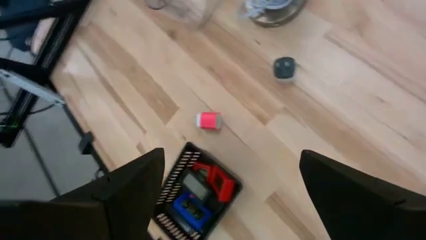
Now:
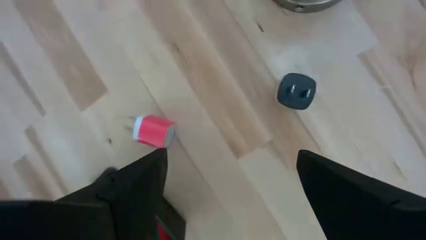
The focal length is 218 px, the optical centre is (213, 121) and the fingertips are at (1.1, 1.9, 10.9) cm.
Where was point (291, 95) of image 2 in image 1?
[280, 69]
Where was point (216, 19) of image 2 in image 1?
[230, 46]
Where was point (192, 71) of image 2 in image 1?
[224, 80]
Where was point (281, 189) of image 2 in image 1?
[301, 139]
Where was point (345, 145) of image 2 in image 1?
[335, 94]
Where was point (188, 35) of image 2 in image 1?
[216, 60]
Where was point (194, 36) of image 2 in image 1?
[220, 59]
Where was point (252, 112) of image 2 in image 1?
[266, 92]
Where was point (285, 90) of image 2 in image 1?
[277, 69]
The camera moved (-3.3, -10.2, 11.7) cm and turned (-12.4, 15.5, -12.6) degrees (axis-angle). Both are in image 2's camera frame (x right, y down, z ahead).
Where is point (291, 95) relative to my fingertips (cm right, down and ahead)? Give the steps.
Same point in image 1: (280, 69)
Lens distortion: small
With the camera's turn undone = (280, 69) rotated by (12.4, -15.5, 12.6) degrees = (237, 30)
Shift in y = 30 - 95 = -65 px
Pixels from centre = 30 - 121 = -91 px
Depth = (focal length * move down - pixels from centre * move ahead) / shift = (218 * (-10.2) - (-91) * 11.7) / (-65) = (-2223.6 - (-1064.7)) / (-65) = -1158.9 / (-65) = 17.8 cm
Right of the camera = (x - centre x) * depth / focal length = (291 - 213) * 17.8 / 218 = 6.4 cm
Down from the camera = (y - centre y) * depth / focal length = (95 - 121) * 17.8 / 218 = -2.1 cm
From the fingertips = (right, down, depth) - fingertips = (6.4, -2.1, 17.8) - (1.1, 1.9, 10.9) = (5.3, -4.0, 6.9) cm
Would closing now pinch that exact spot? no
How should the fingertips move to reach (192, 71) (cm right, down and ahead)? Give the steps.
Same point in image 1: (224, 80)
Lens distortion: small
With the camera's turn undone = (224, 80) rotated by (12.4, -15.5, 12.6) degrees = (178, 24)
Shift in y = 24 - 71 = -47 px
Pixels from centre = 24 - 121 = -97 px
Depth = (focal length * move down - pixels from centre * move ahead) / shift = (218 * (-10.2) - (-97) * 11.7) / (-47) = (-2223.6 - (-1134.9)) / (-47) = -1088.7 / (-47) = 23.2 cm
Right of the camera = (x - centre x) * depth / focal length = (192 - 213) * 23.2 / 218 = -2.2 cm
Down from the camera = (y - centre y) * depth / focal length = (71 - 121) * 23.2 / 218 = -5.3 cm
From the fingertips = (right, down, depth) - fingertips = (-2.2, -5.3, 23.2) - (1.1, 1.9, 10.9) = (-3.3, -7.2, 12.3) cm
Would closing now pinch that exact spot? no
